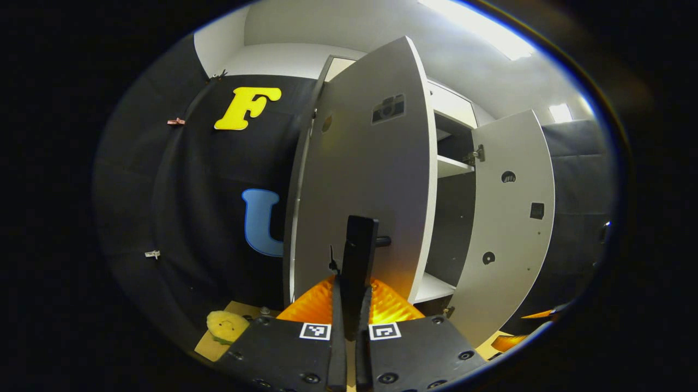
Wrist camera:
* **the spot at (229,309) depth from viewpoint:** 18.0 in.
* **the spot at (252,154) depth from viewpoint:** 20.7 in.
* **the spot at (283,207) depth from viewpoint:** 21.6 in.
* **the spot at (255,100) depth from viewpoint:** 20.9 in.
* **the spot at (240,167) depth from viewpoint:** 20.2 in.
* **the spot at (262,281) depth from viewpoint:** 20.1 in.
